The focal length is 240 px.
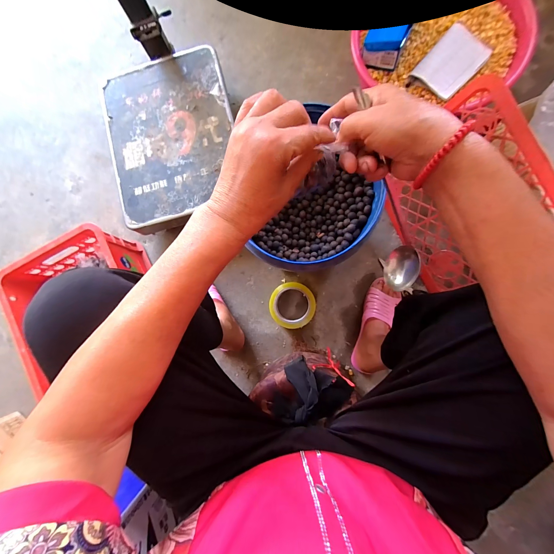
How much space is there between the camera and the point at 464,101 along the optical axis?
0.45 m

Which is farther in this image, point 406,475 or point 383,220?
point 383,220

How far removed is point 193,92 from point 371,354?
738 mm

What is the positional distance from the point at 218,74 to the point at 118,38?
16.31 inches

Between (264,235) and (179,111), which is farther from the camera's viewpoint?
(179,111)

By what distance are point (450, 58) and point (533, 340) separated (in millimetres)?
644

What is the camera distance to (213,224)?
0.20 m

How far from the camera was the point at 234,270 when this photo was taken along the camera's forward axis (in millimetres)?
656

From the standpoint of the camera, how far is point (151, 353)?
0.629 ft

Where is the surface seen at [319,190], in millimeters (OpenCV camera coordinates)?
(80, -165, 462)

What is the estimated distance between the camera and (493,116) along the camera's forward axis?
42.4 centimetres

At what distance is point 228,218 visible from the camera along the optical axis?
20.6 centimetres

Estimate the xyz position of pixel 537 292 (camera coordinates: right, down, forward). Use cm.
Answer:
(17.3, 1.0, 16.1)

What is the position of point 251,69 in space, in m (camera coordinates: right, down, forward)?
(-0.071, -0.590, 0.691)

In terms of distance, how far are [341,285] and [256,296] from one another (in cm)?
22.0

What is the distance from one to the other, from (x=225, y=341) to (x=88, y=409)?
1.208 feet

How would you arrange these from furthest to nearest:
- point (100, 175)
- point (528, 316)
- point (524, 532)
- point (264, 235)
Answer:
1. point (100, 175)
2. point (524, 532)
3. point (264, 235)
4. point (528, 316)

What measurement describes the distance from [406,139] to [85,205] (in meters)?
0.84

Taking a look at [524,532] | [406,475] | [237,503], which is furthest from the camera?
[524,532]

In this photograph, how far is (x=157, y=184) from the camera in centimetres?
58.1

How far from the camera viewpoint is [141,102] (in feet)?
1.97

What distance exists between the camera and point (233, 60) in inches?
27.41

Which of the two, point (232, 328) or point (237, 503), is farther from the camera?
point (232, 328)
